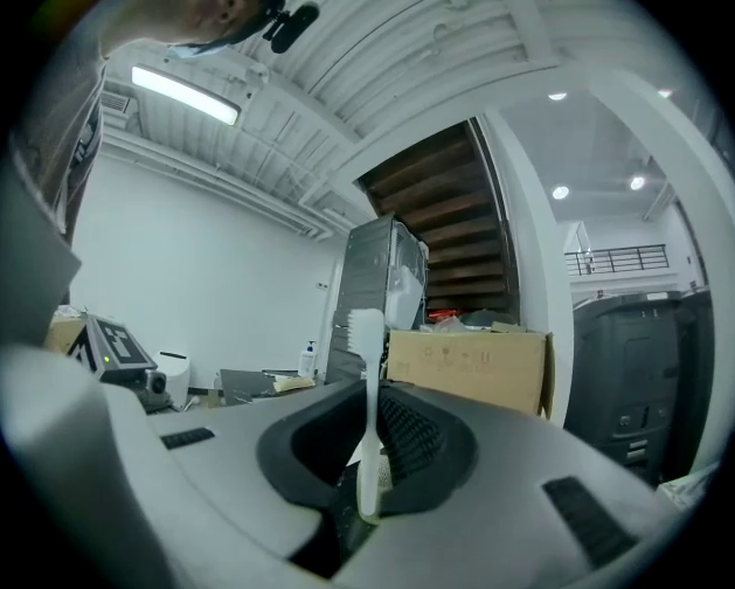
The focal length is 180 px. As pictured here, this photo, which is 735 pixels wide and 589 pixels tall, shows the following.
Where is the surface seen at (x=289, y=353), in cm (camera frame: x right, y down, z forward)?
(-117.0, 88.2, 245.3)

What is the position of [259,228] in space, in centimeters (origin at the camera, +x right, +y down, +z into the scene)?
(-155.7, -95.2, 225.1)

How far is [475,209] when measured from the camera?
1430 millimetres

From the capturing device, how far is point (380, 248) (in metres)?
1.177

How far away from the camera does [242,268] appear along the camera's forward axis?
2097 mm

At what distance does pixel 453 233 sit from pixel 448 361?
5.237 ft

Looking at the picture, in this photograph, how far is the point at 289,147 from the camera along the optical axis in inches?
58.13

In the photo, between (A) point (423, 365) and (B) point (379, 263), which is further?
(B) point (379, 263)

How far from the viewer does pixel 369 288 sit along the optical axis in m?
1.156

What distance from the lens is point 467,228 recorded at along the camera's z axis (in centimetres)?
158.0

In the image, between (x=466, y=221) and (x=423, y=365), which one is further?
(x=466, y=221)

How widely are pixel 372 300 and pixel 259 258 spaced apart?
78.69 inches

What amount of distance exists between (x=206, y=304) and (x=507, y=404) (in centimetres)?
278.8

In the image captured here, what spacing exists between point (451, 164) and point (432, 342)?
1.621 m

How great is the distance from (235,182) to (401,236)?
211.3 cm

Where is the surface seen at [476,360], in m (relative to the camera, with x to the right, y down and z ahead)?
(0.316, 0.193, 0.449)

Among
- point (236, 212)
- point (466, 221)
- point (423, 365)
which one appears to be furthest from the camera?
point (236, 212)

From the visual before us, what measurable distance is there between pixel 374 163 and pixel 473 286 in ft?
5.844

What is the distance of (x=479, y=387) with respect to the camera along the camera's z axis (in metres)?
0.427

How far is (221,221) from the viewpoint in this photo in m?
1.891

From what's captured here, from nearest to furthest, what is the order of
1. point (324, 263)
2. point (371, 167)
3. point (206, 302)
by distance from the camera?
1. point (371, 167)
2. point (206, 302)
3. point (324, 263)

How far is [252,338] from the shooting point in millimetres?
2138

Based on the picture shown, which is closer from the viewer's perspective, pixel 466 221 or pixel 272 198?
pixel 466 221
